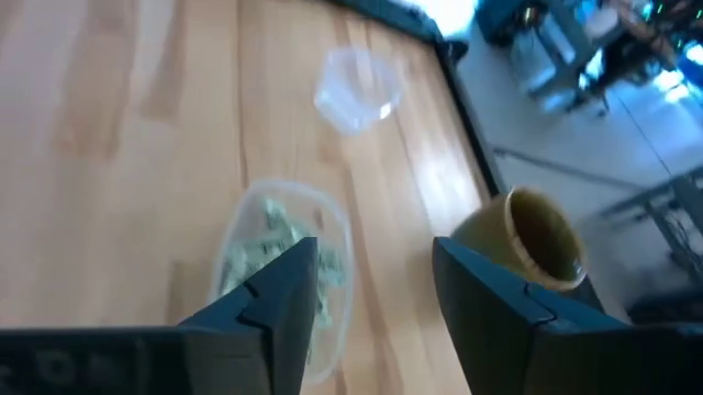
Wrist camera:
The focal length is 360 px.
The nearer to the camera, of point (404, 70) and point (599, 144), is point (404, 70).
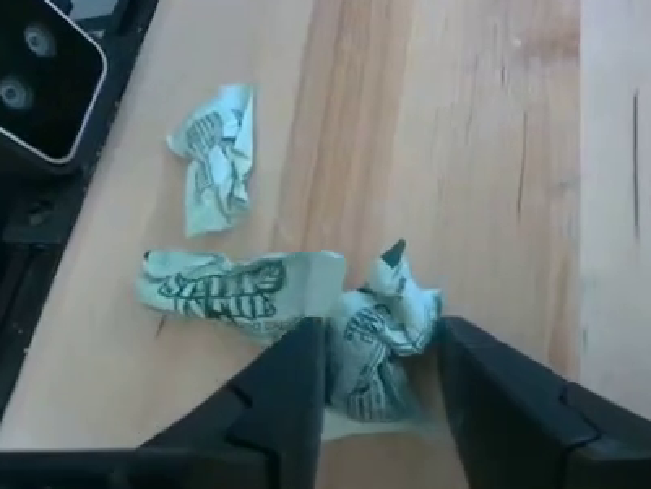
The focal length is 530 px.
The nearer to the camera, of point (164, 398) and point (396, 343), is point (396, 343).
